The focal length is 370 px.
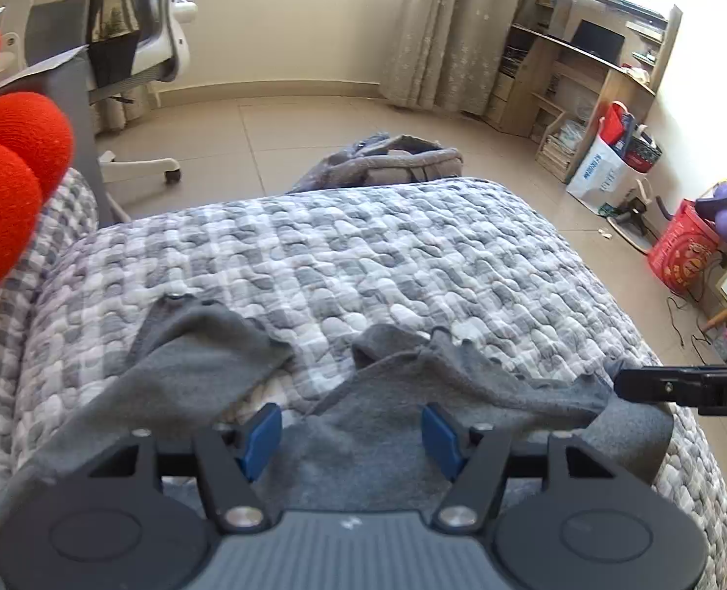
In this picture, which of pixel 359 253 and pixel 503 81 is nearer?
pixel 359 253

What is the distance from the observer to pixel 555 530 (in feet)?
0.157

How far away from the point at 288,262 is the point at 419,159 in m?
0.284

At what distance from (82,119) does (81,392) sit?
20.36 inches

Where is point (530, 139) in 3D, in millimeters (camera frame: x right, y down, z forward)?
(1109, -1053, 2098)

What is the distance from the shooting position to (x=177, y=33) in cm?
63.9

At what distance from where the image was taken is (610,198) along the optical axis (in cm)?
140.5

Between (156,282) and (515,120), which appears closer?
(156,282)

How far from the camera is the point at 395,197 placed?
35.7 cm

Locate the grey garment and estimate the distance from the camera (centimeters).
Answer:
(365, 420), 16.7 centimeters

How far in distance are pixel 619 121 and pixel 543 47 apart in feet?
2.631

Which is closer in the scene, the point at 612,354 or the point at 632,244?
the point at 612,354

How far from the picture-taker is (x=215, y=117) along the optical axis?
147.2cm

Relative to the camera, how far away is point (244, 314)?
222 mm

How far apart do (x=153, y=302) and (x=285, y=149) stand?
48.44 inches

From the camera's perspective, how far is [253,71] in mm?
1637

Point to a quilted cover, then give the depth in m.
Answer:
[404,253], 0.288 m

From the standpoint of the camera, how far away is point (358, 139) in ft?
4.813

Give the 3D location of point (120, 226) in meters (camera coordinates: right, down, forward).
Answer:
(-0.221, -0.068, 0.278)

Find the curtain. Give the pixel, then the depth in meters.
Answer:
(433,43), 1.589 meters
